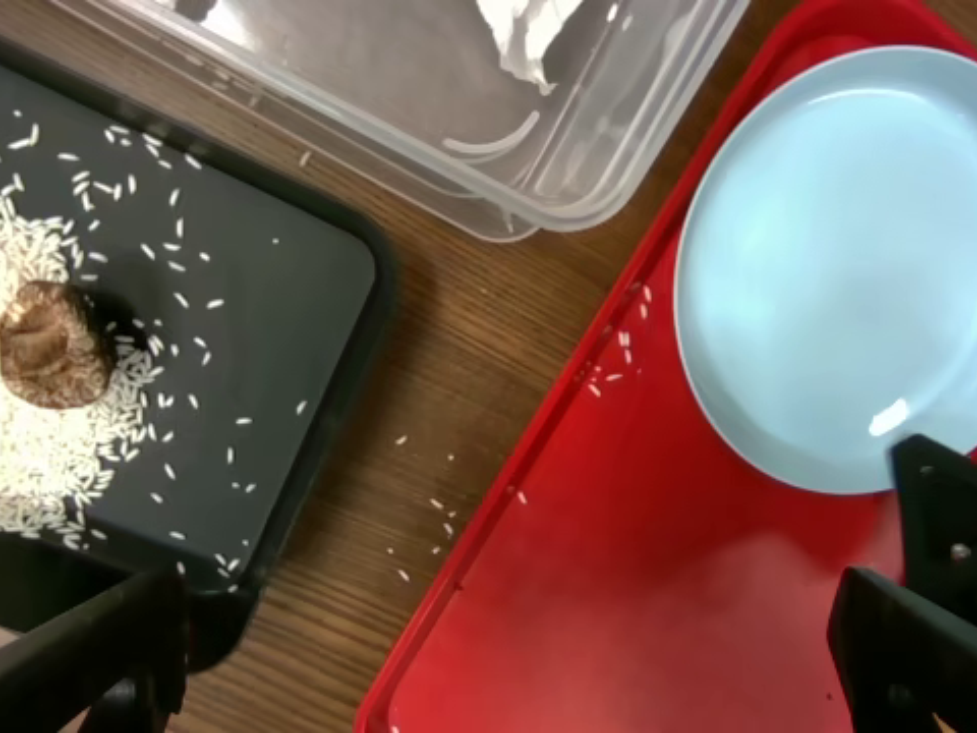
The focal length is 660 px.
[request] If this photo were rotated 180 degrees, would the light blue plate at 878,253 end up right of centre?
A. yes
B. no
[reply] B
[request] Sorting detections by x ascending, would the black tray at 304,288 come before or after an object sitting exactly at the image centre?
A. before
B. after
[reply] A
